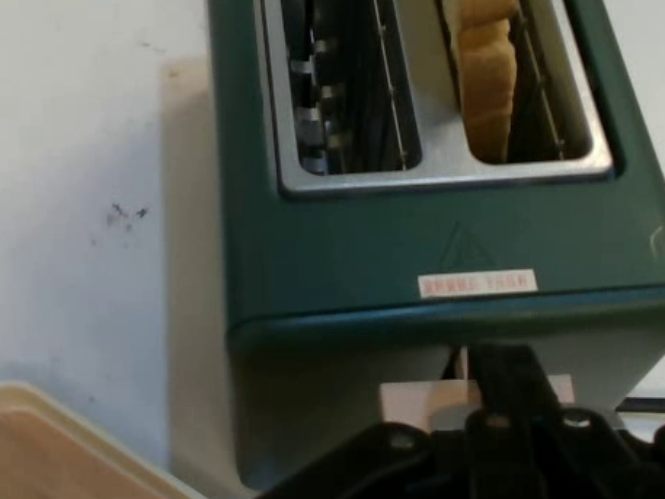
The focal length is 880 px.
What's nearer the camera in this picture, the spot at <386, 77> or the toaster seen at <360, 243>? toaster seen at <360, 243>
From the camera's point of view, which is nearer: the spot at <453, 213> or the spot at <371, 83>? spot at <453, 213>
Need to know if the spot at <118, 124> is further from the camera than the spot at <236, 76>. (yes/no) Yes.
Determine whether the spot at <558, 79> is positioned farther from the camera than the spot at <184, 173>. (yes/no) No.
